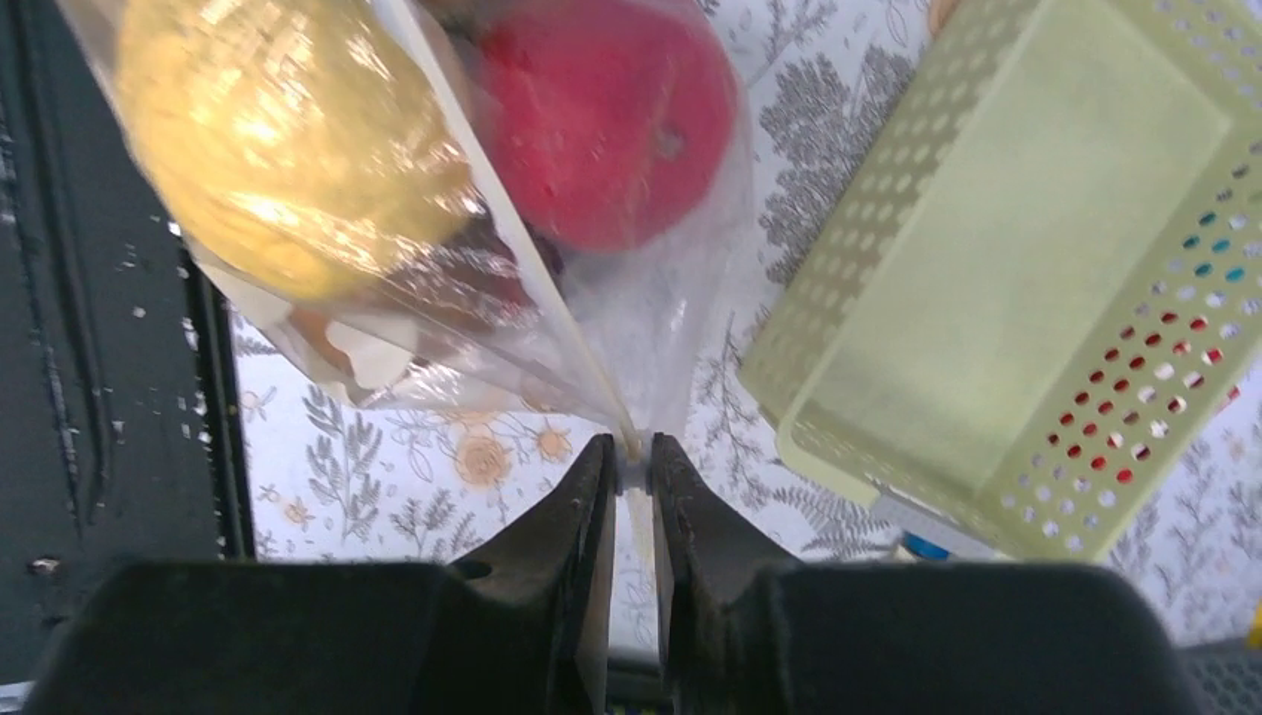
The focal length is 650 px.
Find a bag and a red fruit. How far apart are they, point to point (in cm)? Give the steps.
Bag: pixel (448, 175), depth ≈ 12.8 cm
Red fruit: pixel (606, 73), depth ≈ 14.7 cm
Gap in the image plane ≈ 4.2 cm
Depth gap = 14.7 − 12.8 = 1.9 cm
Distance = √(gap in the image plane² + depth gap²) = √(4.2² + 1.9²) = 4.6 cm
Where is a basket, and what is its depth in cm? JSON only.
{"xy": [996, 358], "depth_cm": 38.4}
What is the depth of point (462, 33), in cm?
14.7
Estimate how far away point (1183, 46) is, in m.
0.34
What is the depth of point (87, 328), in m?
0.29
